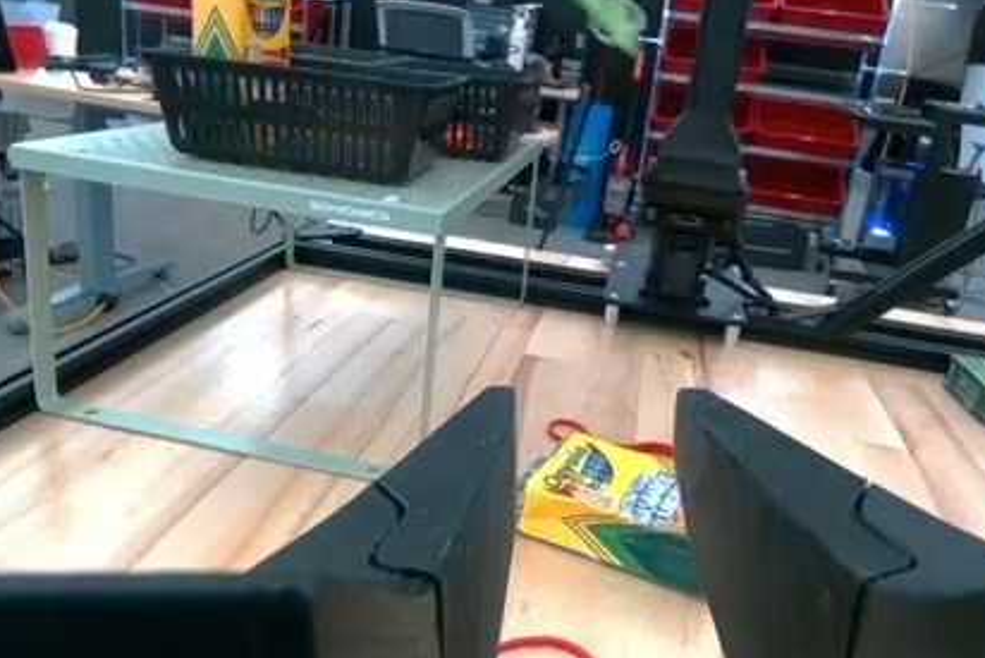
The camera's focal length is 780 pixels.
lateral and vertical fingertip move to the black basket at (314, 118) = Left 4.8 inches, up 0.2 inches
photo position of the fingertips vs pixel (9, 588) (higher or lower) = Higher
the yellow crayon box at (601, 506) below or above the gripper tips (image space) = Below
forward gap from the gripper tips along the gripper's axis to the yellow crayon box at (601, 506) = 8.7 inches
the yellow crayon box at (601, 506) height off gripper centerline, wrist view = Down 6.7 inches
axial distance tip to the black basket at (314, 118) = 11.9 inches
